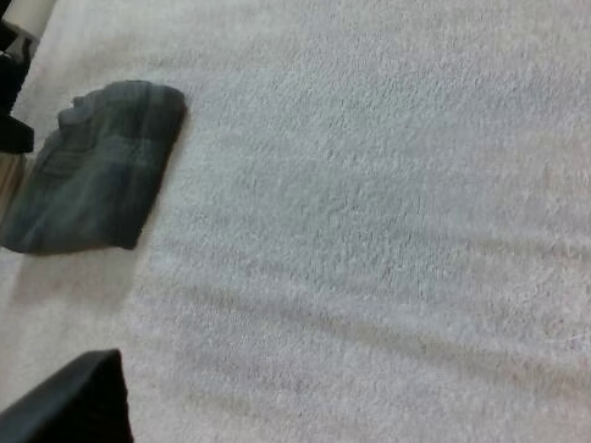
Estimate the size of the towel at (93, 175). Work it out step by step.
Physical size ~ 15.7 cm
Edges: (62, 252), (132, 80)
Size in pixels = sqrt((132 - 62)**2 + (252 - 80)**2) = 186 px
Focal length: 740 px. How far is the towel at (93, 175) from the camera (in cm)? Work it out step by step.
Depth = focal length * physical size / size in pixels = 740 * 15.7 / 186 = 62.5 cm
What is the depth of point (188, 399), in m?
0.524
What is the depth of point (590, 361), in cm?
39.0
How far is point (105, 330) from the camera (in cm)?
59.5
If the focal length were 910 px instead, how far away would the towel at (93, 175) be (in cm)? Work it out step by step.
Depth = focal length * physical size / size in pixels = 910 * 15.7 / 186 = 76.8 cm
